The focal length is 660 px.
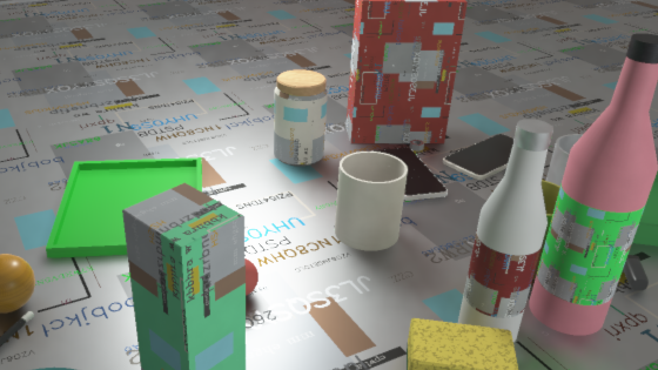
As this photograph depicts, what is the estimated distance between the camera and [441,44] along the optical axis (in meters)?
1.002

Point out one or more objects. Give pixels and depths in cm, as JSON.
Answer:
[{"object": "box", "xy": [189, 309], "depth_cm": 47.2}, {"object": "tray", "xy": [105, 200], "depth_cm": 87.2}, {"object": "bottle", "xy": [509, 236], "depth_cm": 61.5}]

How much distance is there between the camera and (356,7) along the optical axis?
100.8 cm

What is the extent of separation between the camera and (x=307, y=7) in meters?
1.769

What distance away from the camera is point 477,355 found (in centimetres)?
61.7

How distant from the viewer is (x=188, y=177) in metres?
0.938

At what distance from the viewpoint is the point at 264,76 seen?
4.298 feet

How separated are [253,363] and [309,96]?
0.426m

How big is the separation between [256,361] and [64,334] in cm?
19.9

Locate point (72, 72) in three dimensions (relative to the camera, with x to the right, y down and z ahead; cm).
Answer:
(-50.7, -22.3, 128.2)

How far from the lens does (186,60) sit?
4.499 feet

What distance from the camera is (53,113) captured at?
1.111 m

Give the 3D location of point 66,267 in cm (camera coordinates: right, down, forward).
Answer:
(-30.4, 9.5, 74.7)
